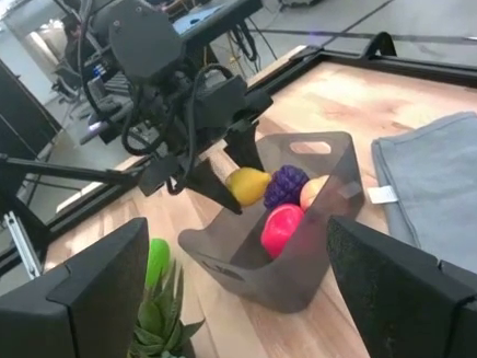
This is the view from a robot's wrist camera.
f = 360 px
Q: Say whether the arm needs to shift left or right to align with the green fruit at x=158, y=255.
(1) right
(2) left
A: 2
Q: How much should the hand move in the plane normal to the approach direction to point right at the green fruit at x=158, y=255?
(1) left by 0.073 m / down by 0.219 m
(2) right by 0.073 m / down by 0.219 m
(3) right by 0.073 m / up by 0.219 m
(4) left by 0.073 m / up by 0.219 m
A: 1
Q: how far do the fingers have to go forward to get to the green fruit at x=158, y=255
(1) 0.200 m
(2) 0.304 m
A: 2
